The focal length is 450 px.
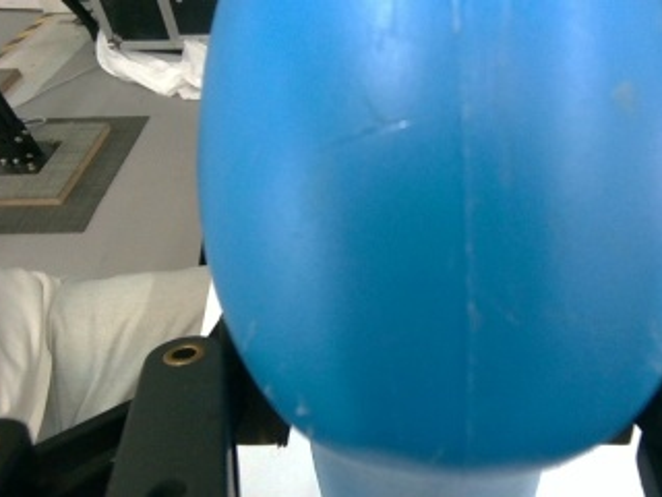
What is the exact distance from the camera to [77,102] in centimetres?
173.6

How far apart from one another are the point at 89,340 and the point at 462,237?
0.447 metres

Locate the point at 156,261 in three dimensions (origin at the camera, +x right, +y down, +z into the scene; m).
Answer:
(-0.432, 0.034, 1.162)

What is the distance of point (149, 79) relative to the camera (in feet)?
5.781

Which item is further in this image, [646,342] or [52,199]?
[52,199]

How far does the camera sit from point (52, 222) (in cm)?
129.4

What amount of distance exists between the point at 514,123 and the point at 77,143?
170.5cm

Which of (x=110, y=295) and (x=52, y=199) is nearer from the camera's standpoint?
(x=110, y=295)

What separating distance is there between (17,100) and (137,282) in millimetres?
1726

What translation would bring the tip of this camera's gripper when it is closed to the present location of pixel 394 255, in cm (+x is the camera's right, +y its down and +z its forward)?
(-1.2, -0.8, -6.0)

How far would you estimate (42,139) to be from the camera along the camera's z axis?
1.536m

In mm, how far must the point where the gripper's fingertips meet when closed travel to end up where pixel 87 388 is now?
400

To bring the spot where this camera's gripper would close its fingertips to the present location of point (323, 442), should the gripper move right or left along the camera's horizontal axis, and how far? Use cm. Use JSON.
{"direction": "left", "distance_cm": 2.1}

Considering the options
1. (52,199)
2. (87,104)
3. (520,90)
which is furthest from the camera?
(87,104)

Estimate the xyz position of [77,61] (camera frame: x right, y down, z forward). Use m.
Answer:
(-1.059, -0.788, 1.985)

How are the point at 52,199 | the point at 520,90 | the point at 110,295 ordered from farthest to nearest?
the point at 52,199 > the point at 110,295 > the point at 520,90

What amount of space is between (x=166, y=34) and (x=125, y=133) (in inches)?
19.83

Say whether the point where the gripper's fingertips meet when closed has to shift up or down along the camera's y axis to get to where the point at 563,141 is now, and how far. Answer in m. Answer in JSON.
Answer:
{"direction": "up", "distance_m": 0.020}

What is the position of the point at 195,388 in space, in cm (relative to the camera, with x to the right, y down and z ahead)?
(-2.0, 2.1, 6.9)

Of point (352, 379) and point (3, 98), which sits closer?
point (352, 379)

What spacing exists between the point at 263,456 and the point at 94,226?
3.990 feet

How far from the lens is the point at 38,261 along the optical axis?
1.193 m

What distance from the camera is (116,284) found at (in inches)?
18.35

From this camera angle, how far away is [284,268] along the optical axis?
0.056 m

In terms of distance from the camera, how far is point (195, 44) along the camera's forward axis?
1743 millimetres

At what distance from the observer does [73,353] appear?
0.418 metres

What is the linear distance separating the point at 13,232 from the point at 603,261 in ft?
4.943
